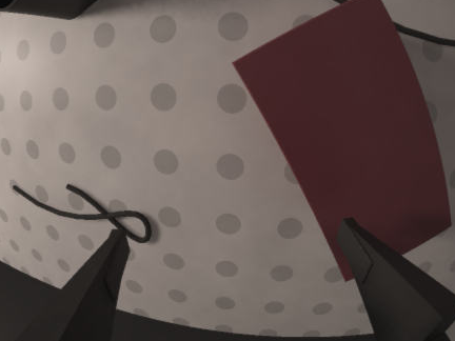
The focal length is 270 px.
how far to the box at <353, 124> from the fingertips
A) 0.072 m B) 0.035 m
A
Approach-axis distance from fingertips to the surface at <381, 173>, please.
0.014 m
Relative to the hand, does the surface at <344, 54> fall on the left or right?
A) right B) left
A
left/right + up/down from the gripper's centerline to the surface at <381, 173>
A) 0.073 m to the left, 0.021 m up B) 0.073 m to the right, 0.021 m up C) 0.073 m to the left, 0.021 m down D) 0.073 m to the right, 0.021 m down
B
